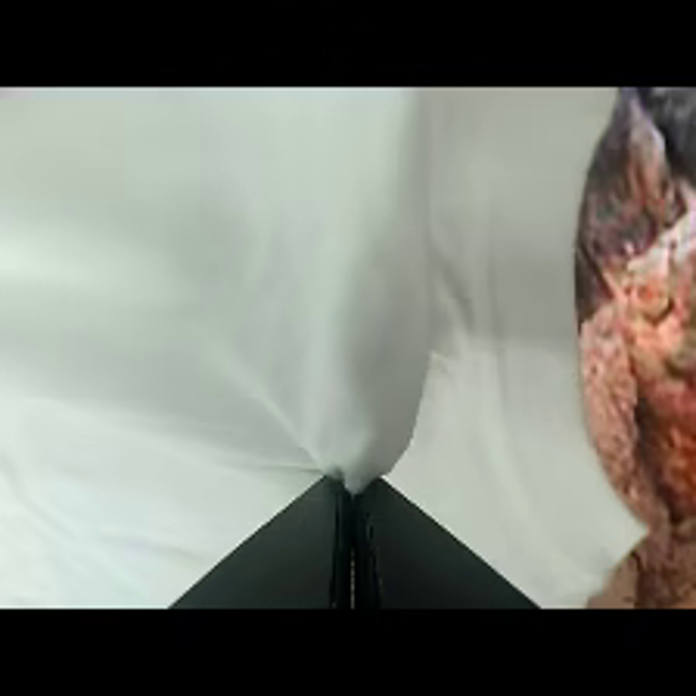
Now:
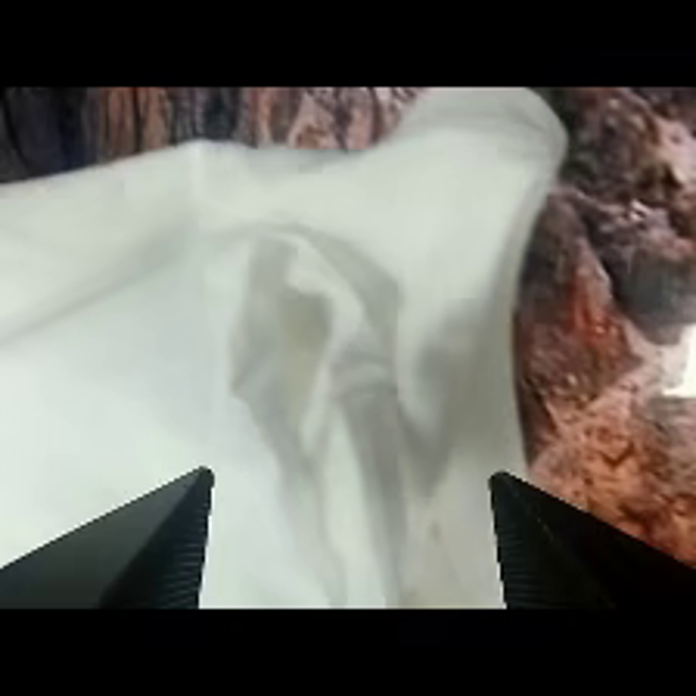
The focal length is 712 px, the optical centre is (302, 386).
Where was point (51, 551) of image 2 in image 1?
on the gripper
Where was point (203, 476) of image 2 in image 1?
on the gripper
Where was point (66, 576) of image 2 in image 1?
on the gripper
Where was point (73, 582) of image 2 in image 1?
on the gripper
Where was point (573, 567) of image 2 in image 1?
on the gripper
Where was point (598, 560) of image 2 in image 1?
on the gripper
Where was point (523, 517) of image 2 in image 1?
on the gripper
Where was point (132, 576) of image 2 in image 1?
on the gripper
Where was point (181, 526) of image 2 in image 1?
on the gripper
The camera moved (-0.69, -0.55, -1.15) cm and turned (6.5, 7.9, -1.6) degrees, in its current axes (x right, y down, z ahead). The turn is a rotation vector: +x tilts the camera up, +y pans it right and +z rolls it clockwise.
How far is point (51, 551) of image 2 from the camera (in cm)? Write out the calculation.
Match in image 1: it moves with the camera, so can't triangulate
Depth by eye ~ 11.8 cm
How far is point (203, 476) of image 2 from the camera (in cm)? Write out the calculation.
Match in image 1: it moves with the camera, so can't triangulate
Depth by eye ~ 16.2 cm
